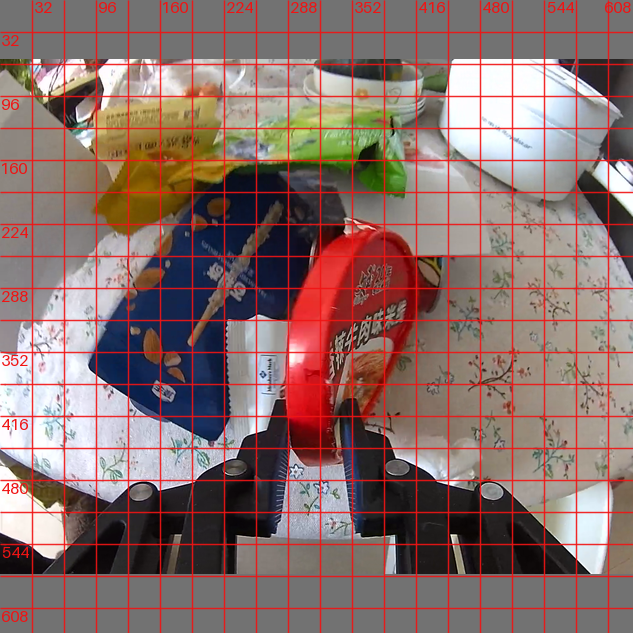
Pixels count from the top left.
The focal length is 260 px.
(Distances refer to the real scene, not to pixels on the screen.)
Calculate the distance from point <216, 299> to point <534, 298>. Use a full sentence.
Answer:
In the real scene, point <216, 299> and point <534, 298> are separated by 27.2 centimetres, point to point.
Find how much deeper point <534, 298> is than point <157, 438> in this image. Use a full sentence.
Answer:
Point <534, 298> is more remote from the camera than point <157, 438> by 6.4 centimetres.
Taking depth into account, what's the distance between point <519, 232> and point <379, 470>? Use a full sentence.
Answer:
Point <519, 232> and point <379, 470> are 32.7 centimetres apart.
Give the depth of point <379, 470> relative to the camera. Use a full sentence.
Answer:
Along the camera's viewing axis, point <379, 470> is 6.8 centimetres out.
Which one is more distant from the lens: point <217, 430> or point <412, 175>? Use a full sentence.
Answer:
When point <217, 430> and point <412, 175> are compared by camera distance, the farther is point <412, 175>.
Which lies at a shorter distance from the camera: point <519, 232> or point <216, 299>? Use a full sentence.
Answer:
Comparing how far point <519, 232> and point <216, 299> are from the camera, the nearer is point <216, 299>.
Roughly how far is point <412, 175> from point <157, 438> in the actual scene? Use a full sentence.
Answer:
distance from point <412, 175> to point <157, 438> is roughly 25.0 centimetres
